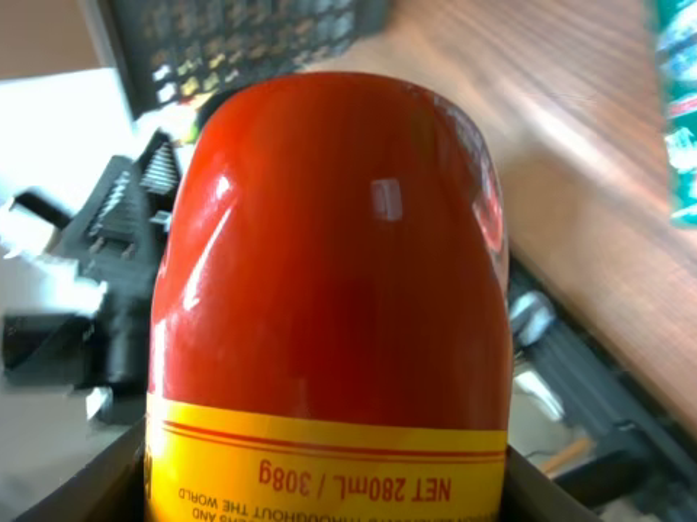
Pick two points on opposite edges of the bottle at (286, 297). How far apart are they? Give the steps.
True size ≈ 5.5 cm
Edge pixels: (154, 297), (503, 297)
Size in the image = 503 - 154 = 349 px
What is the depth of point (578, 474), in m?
0.289
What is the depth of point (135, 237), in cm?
31.6
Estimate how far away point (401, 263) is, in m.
0.064
